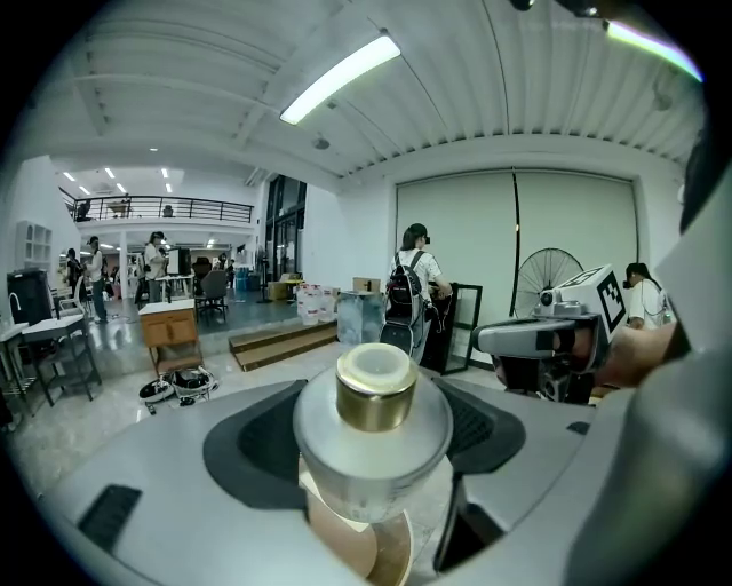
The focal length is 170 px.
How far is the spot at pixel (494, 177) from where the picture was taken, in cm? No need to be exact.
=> 173 centimetres.
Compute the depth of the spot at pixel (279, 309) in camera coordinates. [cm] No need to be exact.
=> 336 centimetres.
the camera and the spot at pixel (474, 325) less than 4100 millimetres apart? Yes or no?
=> Yes.
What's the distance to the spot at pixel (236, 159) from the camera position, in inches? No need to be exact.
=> 67 inches.
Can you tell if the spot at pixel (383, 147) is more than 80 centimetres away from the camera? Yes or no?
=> Yes.
